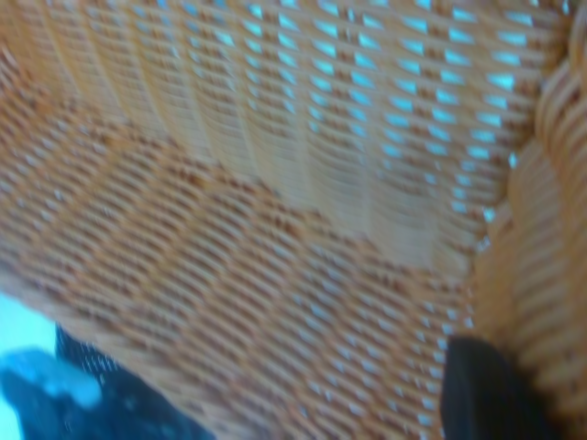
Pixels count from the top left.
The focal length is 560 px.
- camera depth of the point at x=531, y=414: 9 centimeters
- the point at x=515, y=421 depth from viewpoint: 9 centimeters
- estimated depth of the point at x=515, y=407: 9 centimeters
